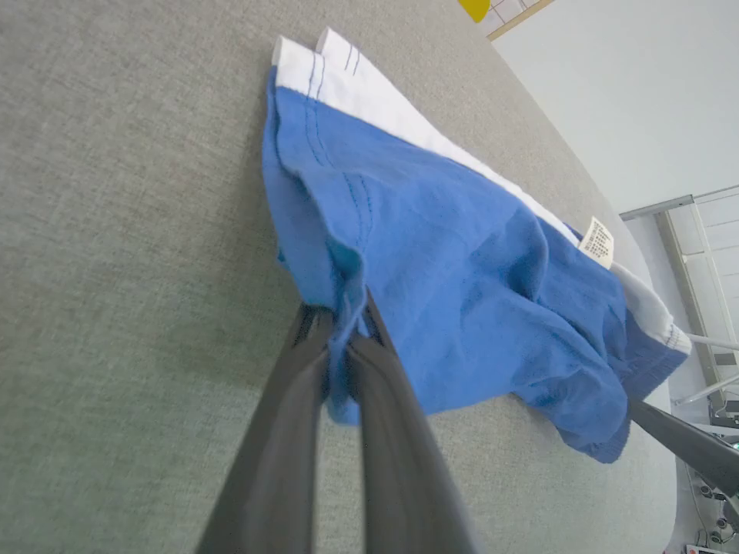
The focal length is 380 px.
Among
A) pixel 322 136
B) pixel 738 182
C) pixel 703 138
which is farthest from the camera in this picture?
pixel 738 182

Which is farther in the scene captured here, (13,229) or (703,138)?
(703,138)

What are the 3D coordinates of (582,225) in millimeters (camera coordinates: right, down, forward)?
(227, -57, 437)

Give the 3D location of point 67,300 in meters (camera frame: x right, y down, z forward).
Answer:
(-0.093, 0.008, 0.106)

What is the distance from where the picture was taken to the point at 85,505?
0.355ft

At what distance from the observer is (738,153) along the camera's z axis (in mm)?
1326

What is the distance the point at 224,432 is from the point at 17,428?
64 millimetres

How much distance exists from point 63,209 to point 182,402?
0.08 metres

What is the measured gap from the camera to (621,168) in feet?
4.74

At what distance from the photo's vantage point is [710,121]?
48.04 inches

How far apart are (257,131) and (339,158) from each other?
1.49 inches

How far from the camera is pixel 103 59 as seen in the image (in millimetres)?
119

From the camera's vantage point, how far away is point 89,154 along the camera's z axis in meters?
0.11

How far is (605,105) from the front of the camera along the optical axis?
1.21 meters

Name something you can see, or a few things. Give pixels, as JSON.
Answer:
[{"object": "blue cloth", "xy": [449, 270]}]

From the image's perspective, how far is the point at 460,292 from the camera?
22.9 centimetres

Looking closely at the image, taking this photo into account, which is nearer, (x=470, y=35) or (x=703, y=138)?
(x=470, y=35)

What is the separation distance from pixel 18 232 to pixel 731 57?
4.925ft
